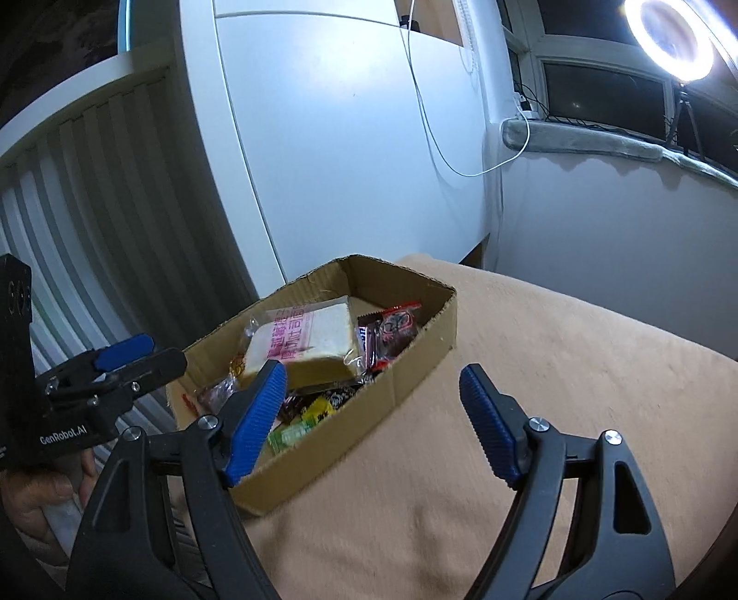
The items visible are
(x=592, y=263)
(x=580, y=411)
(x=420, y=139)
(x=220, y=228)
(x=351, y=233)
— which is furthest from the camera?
(x=592, y=263)

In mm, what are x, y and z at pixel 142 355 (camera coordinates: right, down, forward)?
(-191, 52, 177)

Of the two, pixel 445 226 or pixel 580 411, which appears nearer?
pixel 580 411

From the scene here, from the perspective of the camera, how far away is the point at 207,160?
0.698ft

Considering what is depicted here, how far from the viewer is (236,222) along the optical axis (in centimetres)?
25.6

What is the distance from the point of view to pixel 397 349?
0.823 ft

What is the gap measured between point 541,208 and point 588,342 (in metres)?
0.513

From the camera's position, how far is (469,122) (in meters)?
0.538

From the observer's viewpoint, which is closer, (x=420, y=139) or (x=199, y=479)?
(x=199, y=479)

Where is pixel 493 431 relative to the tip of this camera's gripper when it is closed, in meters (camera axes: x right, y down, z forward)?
(0.038, 0.007, -0.053)

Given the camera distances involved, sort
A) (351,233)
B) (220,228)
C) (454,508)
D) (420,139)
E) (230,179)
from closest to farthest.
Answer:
(454,508) → (230,179) → (220,228) → (351,233) → (420,139)

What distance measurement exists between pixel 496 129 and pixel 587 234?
350mm

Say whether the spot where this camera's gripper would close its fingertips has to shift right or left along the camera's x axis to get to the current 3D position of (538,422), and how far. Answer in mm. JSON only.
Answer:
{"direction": "right", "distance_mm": 50}

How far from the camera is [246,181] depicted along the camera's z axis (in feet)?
0.822

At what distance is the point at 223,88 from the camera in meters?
0.194

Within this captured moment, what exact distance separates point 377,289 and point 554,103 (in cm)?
139.3

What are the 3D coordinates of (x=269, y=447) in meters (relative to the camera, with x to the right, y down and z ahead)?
(-0.087, 0.134, 0.209)

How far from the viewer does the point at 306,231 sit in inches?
13.05

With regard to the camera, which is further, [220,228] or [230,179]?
[220,228]

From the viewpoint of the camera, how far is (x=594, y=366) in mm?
211

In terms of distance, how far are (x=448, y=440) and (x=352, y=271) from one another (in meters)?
0.235

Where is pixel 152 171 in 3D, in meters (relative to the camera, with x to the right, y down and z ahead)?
(-0.283, -0.158, 0.263)

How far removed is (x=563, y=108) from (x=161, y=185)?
154.7 cm

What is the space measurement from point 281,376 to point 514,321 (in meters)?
0.268

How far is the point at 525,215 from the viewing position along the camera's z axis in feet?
2.185

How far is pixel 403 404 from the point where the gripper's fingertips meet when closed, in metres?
0.125

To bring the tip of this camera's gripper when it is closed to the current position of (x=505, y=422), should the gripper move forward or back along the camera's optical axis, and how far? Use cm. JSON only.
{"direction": "back", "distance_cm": 5.6}
